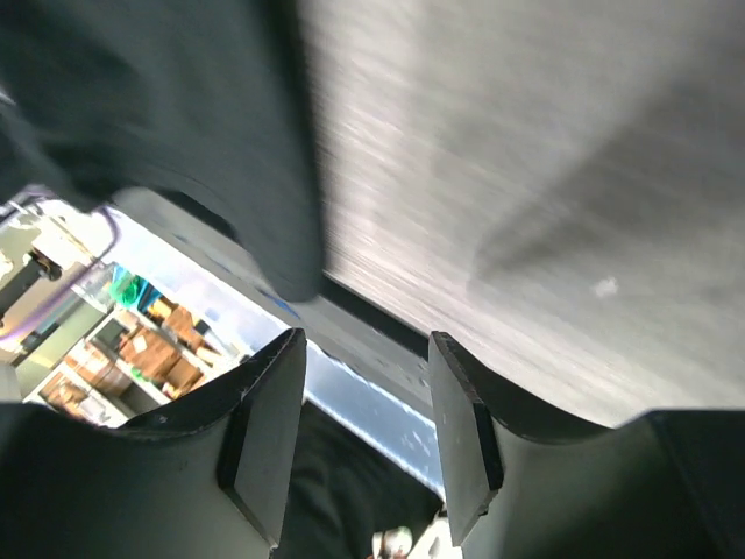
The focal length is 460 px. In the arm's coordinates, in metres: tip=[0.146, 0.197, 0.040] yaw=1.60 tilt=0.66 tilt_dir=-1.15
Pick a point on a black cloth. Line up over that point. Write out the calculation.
Black cloth: pixel (164, 96)
Where the gripper would land: (421, 262)
Offset right in the image ≈ -0.107 m
Offset up in the image ≈ 0.024 m
Image right, in the arm's axes = (cos(yaw), sin(yaw)) = (cos(1.60), sin(1.60)) = (-0.029, 1.000)
Image up, in the arm's axes = (-sin(yaw), cos(yaw)) = (-1.000, -0.029)
Move = offset right * image right + offset up * image up = -0.107 * (-0.029, 1.000) + 0.024 * (-1.000, -0.029) = (-0.021, -0.108) m
Goal = tip + move = (0.146, 0.197) + (-0.021, -0.108) = (0.125, 0.089) m
Length of the move = sqrt((-0.021)^2 + (-0.108)^2) = 0.110 m
Already lined up (within 0.02 m)? 0.110 >= 0.02, so no
